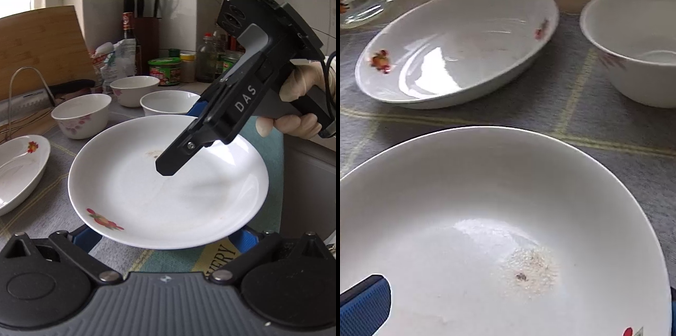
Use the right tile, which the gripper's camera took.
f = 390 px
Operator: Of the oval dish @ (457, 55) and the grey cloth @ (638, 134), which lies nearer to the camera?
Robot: The grey cloth
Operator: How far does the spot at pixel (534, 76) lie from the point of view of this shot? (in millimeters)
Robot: 306 mm
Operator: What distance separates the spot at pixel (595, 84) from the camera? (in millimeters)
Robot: 284 mm
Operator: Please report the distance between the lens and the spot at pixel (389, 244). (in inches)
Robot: 7.0 in
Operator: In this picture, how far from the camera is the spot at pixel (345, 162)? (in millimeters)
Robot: 297 mm
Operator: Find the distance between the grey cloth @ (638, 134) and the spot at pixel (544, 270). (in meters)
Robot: 0.129 m
